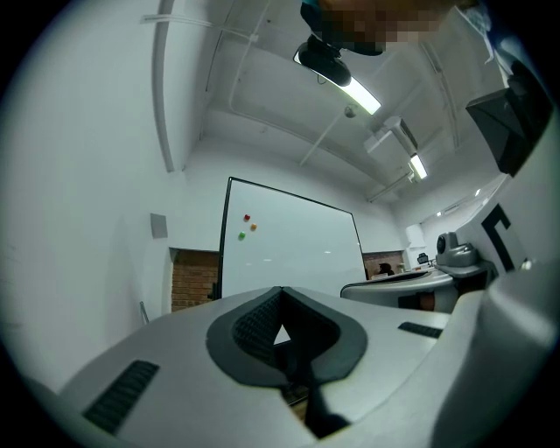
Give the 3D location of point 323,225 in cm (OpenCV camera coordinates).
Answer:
(31.7, 1.2, 95.5)

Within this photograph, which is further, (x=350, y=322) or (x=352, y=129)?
(x=352, y=129)

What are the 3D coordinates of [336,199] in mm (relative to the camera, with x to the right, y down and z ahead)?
(1078, -479, 2421)

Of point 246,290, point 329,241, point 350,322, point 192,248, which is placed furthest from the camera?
point 192,248

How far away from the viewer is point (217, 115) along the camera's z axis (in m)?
1.40

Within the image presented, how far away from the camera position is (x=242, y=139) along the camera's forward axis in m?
1.81

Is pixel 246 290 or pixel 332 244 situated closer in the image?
pixel 246 290

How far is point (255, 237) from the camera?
655mm

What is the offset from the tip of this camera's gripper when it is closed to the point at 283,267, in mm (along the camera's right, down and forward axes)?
(9, 175, 559)

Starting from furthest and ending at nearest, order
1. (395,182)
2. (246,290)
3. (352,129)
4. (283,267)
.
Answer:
1. (395,182)
2. (352,129)
3. (283,267)
4. (246,290)

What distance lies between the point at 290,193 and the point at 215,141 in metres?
1.63

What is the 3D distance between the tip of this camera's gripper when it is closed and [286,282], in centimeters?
58.8

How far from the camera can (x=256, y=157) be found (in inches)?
74.35

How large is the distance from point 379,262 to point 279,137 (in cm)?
327.4

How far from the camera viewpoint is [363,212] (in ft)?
9.16

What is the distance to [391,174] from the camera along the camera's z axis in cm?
275.4

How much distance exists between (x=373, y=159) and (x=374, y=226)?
154.6 centimetres

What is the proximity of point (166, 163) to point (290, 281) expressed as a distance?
57.38 inches

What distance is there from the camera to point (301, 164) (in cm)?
226.6

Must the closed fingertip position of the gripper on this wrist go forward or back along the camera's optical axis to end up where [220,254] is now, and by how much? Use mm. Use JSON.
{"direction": "forward", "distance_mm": 433}

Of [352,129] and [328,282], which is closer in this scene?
[328,282]

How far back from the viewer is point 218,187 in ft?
4.66

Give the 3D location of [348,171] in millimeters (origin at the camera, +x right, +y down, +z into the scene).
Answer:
(1489, -1138, 2600)

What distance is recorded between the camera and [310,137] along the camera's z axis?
1.92m

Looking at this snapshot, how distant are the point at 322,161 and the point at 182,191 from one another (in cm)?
233.0

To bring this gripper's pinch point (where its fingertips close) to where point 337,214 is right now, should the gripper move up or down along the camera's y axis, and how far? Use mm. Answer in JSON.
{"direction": "up", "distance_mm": 132}

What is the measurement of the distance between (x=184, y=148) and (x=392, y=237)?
4.96 m
